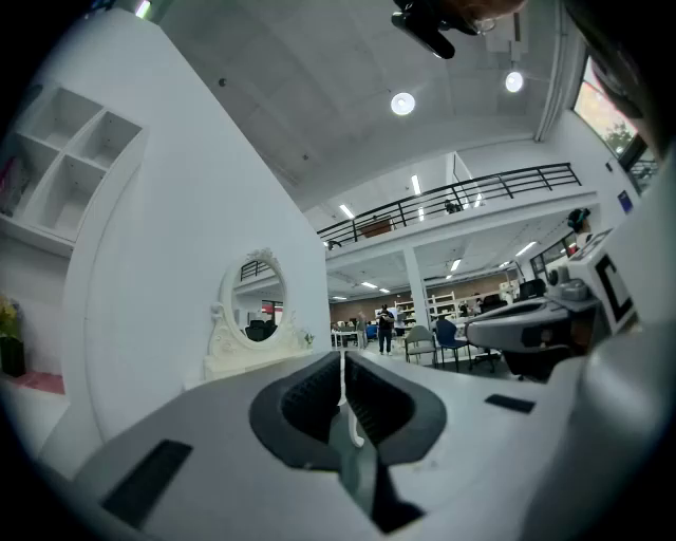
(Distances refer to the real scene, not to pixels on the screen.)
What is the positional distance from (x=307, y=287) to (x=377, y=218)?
10.519ft

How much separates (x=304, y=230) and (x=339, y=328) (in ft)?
18.471

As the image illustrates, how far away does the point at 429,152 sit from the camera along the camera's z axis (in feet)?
11.273

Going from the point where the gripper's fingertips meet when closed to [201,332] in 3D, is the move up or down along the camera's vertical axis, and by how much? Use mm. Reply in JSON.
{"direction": "down", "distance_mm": 282}

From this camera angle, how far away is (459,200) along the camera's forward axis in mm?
2853

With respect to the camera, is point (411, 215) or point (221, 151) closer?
point (221, 151)

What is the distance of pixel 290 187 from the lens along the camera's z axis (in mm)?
5406

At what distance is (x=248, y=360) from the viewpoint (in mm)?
789

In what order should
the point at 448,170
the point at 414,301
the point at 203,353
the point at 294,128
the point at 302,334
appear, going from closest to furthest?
the point at 203,353 → the point at 302,334 → the point at 414,301 → the point at 294,128 → the point at 448,170

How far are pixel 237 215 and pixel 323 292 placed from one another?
117.0 cm

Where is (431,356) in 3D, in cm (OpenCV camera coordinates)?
(182.0, 169.9, 263.3)

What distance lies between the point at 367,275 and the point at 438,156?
4.477 meters

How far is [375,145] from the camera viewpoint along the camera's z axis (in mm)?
3779

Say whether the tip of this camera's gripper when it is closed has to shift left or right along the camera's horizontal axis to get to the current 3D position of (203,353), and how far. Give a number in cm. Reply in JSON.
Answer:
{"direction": "left", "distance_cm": 73.6}

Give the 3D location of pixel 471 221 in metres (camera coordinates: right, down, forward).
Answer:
(2.617, -0.971, 2.515)

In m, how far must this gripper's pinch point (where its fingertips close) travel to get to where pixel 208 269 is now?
1.025

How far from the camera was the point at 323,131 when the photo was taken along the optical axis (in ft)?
11.487

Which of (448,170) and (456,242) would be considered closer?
(456,242)

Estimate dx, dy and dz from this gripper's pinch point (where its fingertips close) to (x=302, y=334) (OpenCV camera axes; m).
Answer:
(-0.309, 0.478, 1.133)

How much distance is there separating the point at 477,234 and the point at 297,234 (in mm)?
3380

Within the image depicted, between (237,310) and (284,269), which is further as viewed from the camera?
(284,269)

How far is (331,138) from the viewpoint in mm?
3709

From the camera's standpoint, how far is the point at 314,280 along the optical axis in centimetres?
167.7

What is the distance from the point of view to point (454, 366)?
204.3cm

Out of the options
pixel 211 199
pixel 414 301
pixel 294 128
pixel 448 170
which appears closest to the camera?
pixel 211 199

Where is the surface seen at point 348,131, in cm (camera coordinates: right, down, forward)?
(25.0, -381.2, 351.5)

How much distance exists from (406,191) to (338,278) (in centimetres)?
400.7
